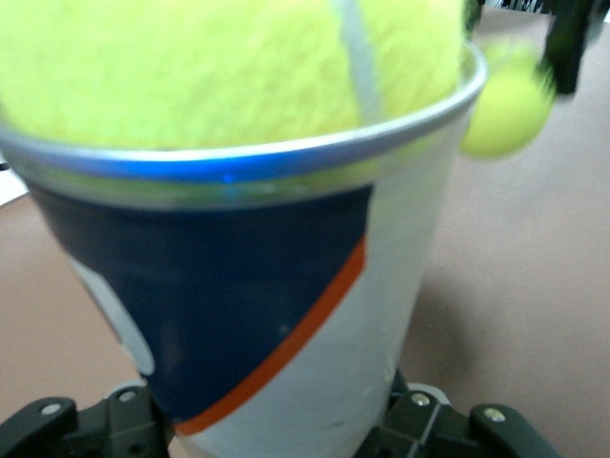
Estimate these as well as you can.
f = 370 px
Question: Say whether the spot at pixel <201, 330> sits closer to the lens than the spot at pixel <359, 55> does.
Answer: no

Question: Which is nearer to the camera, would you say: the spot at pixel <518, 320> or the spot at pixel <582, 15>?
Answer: spot at pixel <582, 15>

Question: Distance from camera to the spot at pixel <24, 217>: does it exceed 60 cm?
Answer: no

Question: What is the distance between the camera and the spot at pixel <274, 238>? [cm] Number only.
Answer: 7.0

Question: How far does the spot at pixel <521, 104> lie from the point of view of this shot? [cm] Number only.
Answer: 17.4

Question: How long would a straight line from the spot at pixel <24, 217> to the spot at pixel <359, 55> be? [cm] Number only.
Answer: 41.9

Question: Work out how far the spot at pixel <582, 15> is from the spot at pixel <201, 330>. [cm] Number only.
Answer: 22.1

